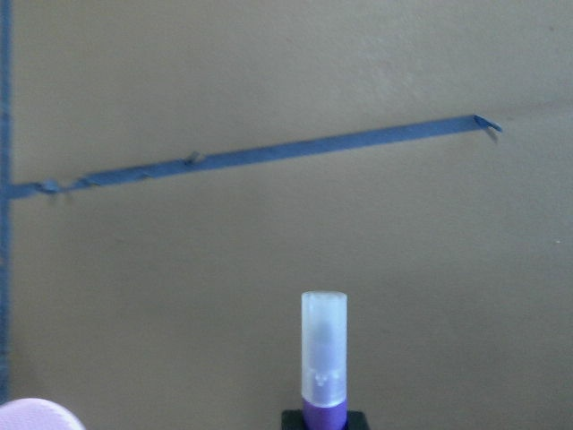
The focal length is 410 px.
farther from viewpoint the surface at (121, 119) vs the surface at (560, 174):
the surface at (121, 119)
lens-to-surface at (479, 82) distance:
25.1 cm
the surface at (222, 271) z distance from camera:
24.9 cm
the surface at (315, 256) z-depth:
24.4 cm
